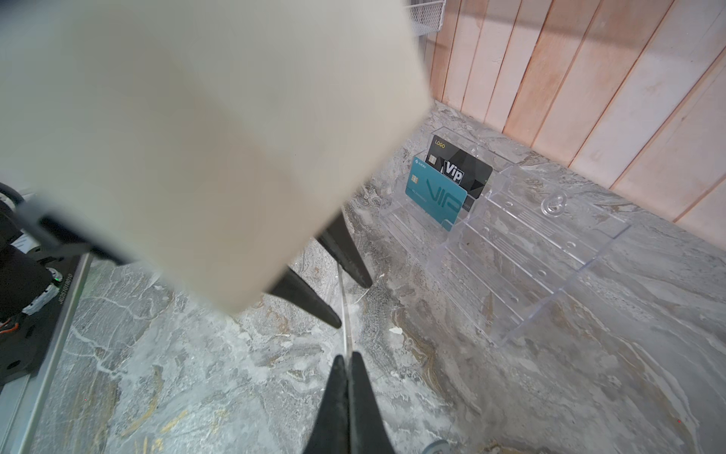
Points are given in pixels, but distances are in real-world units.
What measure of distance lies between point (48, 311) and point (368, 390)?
41.8 centimetres

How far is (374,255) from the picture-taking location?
0.323m

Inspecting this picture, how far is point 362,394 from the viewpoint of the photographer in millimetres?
72

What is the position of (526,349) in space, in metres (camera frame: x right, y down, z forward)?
(0.169, 0.111, 0.235)

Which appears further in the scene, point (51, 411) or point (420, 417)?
point (51, 411)

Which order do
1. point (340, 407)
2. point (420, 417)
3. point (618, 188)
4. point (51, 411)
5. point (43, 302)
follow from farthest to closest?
point (618, 188), point (43, 302), point (51, 411), point (420, 417), point (340, 407)

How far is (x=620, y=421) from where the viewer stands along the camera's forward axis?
0.197 metres

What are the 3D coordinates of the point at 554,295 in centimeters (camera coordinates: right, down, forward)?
(22.1, 7.3, 26.7)

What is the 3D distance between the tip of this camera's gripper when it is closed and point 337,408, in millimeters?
27

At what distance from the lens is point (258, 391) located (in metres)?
0.231

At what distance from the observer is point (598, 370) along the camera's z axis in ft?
0.720

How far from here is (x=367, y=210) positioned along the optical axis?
0.377 m

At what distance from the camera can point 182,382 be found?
24.2 cm

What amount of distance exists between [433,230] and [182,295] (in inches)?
12.77

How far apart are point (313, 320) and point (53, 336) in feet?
0.940

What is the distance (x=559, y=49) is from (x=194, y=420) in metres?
0.655

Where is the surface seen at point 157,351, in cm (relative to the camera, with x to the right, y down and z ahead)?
(-19.5, 12.6, 26.4)

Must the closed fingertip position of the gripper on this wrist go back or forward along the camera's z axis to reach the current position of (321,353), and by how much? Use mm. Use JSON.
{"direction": "forward", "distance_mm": 154}

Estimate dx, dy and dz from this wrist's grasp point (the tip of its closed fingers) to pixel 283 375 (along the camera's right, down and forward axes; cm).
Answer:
(-5.7, 8.5, 14.4)

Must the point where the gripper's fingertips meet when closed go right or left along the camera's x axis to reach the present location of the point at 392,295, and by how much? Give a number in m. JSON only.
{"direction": "right", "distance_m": 0.054}

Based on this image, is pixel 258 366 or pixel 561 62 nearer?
pixel 258 366

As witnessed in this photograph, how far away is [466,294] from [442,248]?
62 millimetres

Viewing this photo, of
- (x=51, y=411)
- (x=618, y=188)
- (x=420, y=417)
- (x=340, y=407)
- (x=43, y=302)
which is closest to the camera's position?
(x=340, y=407)

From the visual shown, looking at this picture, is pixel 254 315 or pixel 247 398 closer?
pixel 247 398

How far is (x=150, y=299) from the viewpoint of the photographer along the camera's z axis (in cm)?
30.6

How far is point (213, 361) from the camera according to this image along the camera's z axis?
25.3 cm

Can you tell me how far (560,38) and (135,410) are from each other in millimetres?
698
